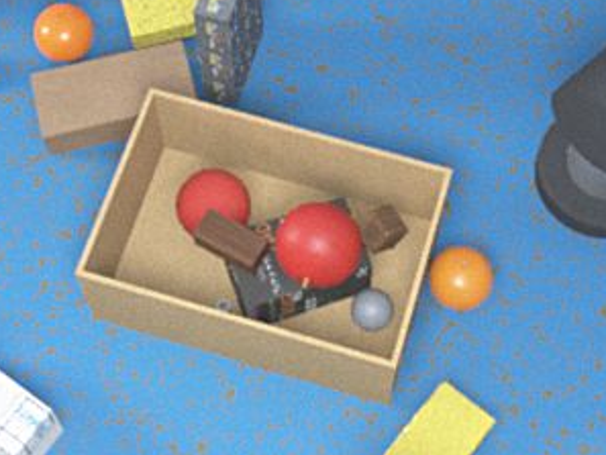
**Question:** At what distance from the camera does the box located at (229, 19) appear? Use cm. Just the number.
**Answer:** 133

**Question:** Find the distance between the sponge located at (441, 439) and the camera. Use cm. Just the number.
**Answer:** 131

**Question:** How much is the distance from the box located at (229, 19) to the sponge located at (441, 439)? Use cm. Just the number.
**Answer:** 44

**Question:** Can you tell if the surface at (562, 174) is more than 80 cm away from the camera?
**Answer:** Yes.

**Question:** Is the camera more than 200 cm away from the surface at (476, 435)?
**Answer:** No.

